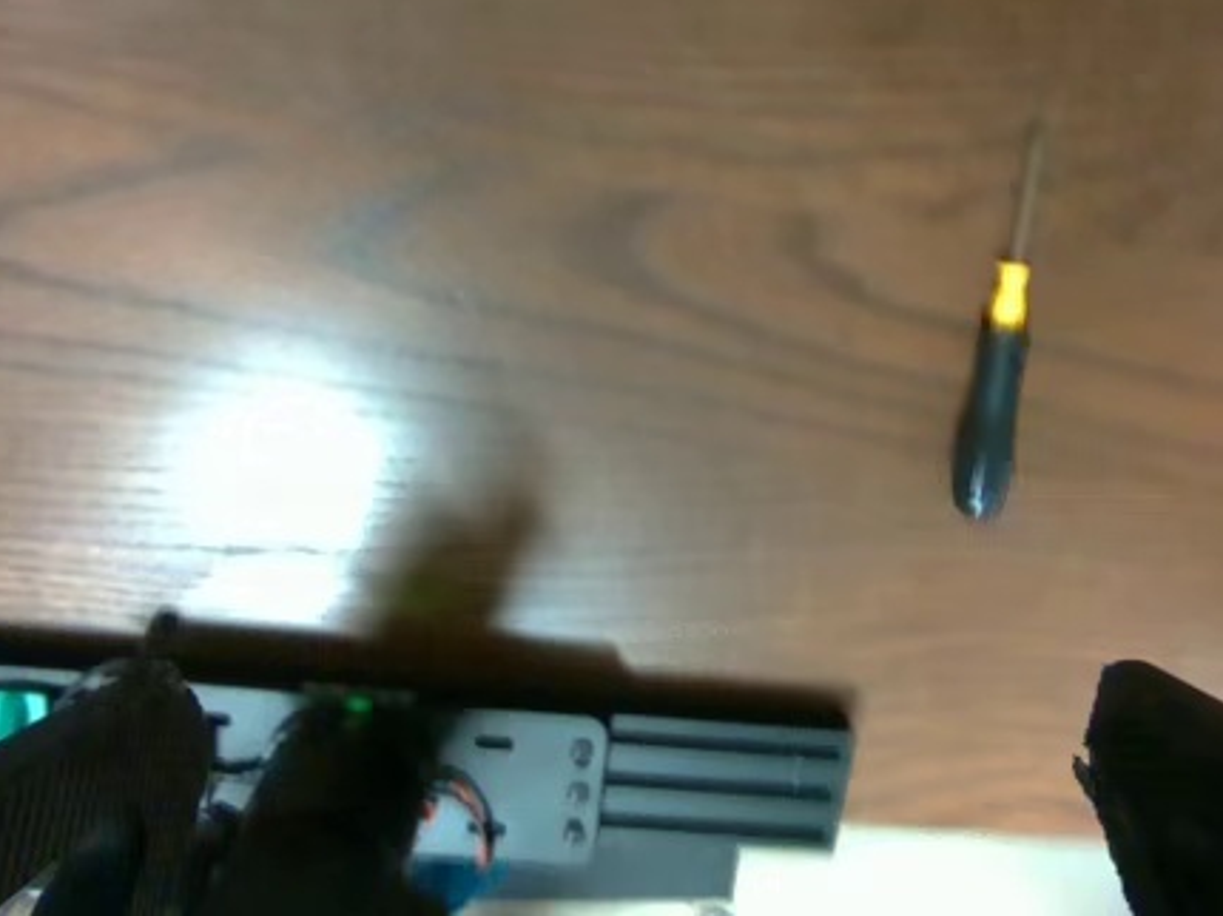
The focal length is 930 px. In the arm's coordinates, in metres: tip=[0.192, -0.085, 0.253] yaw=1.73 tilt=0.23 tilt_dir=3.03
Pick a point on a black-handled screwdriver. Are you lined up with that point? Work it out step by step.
Black-handled screwdriver: pixel (991, 413)
Where the gripper would land: (596, 349)
Offset right in the picture ≈ 0.150 m
Offset up in the picture ≈ -0.021 m
Picture right, in the arm's axes = (cos(yaw), sin(yaw)) = (cos(1.73), sin(1.73)) = (-0.159, 0.987)
Picture up, in the arm's axes = (-sin(yaw), cos(yaw)) = (-0.987, -0.159)
Move = offset right × picture right + offset up × picture up = 0.150 × (-0.159, 0.987) + (-0.021) × (-0.987, -0.159) = (-0.003, 0.151) m
Target = tip + move = (0.192, -0.085) + (-0.003, 0.151) = (0.189, 0.066) m
Length of the move = √((-0.003)² + 0.151²) = 0.151 m
Lined up (within 0.02 m)? 0.151 ≥ 0.02, so no
